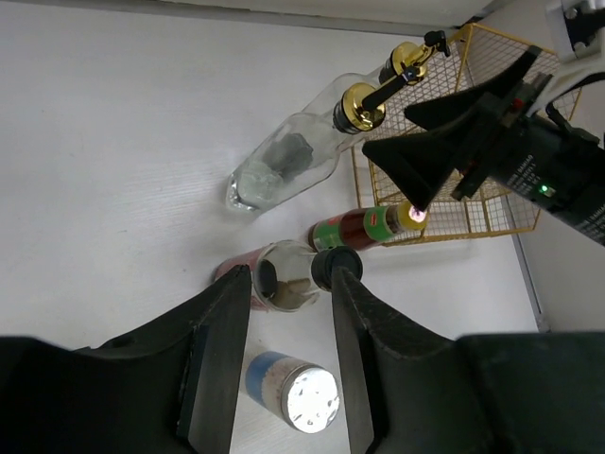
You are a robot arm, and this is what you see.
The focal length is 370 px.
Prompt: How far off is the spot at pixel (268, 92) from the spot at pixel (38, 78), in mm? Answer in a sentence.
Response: The distance from the spot at pixel (38, 78) to the spot at pixel (268, 92) is 279 millimeters.

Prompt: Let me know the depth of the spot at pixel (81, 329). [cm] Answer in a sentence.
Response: The distance between the lens and the spot at pixel (81, 329) is 38.3 centimeters.

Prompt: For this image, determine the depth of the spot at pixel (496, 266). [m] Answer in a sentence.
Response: The camera is separated from the spot at pixel (496, 266) by 0.721 meters.

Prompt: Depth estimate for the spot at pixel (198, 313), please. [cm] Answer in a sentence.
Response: The z-distance from the camera to the spot at pixel (198, 313) is 9.4 centimeters.

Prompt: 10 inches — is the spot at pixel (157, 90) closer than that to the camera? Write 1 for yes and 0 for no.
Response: 0

